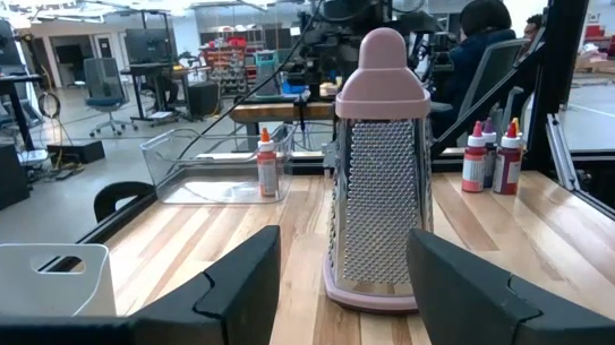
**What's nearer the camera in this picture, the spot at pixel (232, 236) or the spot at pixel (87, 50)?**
the spot at pixel (232, 236)

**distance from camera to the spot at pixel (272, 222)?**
0.568 metres

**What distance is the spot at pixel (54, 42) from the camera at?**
4.324 metres

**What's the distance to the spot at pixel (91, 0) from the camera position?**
4.239 metres

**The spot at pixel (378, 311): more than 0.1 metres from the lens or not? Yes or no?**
yes

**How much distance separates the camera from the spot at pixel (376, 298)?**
0.347 metres

